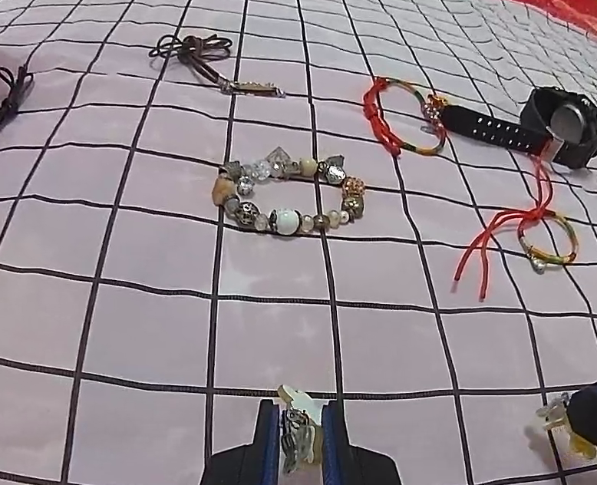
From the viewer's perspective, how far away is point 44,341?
5.88 inches

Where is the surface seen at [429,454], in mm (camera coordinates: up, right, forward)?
(-76, 48, 155)

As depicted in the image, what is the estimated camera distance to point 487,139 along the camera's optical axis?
305 millimetres

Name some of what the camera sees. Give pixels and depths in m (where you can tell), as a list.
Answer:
- brown cord necklace [196,53]
- red cord bracelet [404,119]
- black watch [547,127]
- beaded bracelet [287,201]
- white flower earring [300,440]: 0.120 m

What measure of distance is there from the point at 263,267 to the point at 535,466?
14.0 centimetres

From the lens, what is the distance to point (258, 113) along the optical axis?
265mm

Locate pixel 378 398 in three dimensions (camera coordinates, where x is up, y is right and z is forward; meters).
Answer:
(-0.058, 0.030, 0.166)

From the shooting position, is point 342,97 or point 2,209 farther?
point 342,97

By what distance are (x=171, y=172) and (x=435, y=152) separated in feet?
0.518

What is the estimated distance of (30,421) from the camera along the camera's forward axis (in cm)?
13.0

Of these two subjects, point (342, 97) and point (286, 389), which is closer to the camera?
point (286, 389)

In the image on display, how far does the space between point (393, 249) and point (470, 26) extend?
398 millimetres

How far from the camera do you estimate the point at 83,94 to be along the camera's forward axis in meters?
0.246

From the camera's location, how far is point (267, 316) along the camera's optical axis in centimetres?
18.0

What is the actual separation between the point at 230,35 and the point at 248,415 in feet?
0.904

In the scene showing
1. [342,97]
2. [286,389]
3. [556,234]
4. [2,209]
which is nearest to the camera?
[286,389]

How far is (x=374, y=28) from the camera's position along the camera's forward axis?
1.296ft

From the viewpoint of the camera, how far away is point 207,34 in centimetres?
32.1
